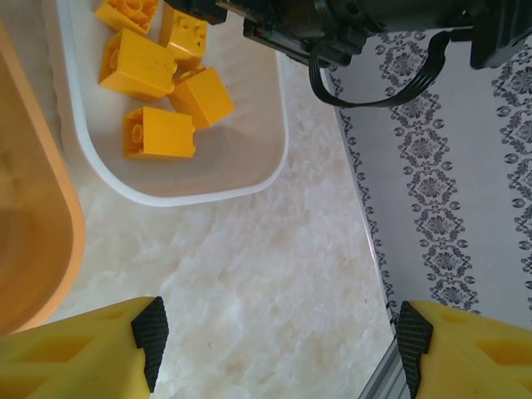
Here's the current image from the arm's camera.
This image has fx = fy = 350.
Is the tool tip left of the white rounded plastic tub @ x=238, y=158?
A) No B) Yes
A
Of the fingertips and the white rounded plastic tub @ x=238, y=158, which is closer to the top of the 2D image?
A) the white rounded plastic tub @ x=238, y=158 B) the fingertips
A
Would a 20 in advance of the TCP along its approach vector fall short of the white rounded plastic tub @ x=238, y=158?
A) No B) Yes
A
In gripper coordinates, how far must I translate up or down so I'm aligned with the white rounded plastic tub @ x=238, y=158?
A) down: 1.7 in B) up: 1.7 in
A
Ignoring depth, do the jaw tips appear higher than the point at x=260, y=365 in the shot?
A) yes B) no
A
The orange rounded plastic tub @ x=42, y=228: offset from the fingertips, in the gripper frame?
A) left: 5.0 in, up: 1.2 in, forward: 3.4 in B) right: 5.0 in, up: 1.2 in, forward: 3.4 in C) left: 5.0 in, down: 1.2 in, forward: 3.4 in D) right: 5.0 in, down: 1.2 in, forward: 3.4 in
C
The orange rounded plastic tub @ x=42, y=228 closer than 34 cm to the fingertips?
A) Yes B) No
A
